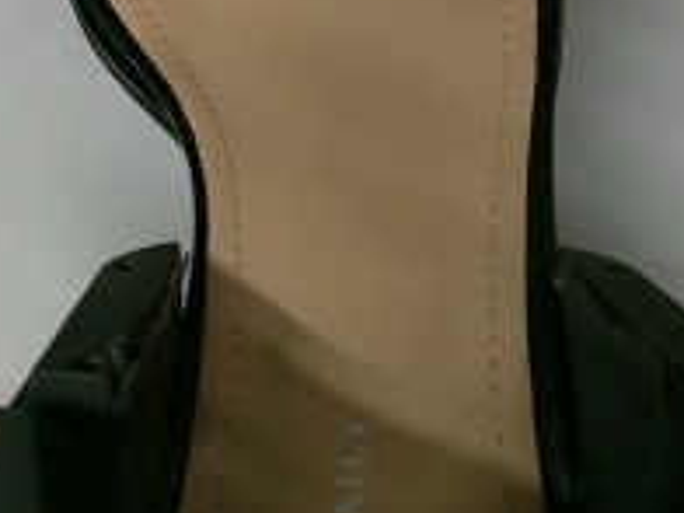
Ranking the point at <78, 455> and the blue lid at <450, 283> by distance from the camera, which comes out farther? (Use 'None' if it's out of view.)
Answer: None
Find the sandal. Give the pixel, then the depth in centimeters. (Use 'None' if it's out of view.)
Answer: <375, 270>, 10 centimetres
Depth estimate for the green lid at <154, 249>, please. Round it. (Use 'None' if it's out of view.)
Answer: None
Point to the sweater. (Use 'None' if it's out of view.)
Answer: None
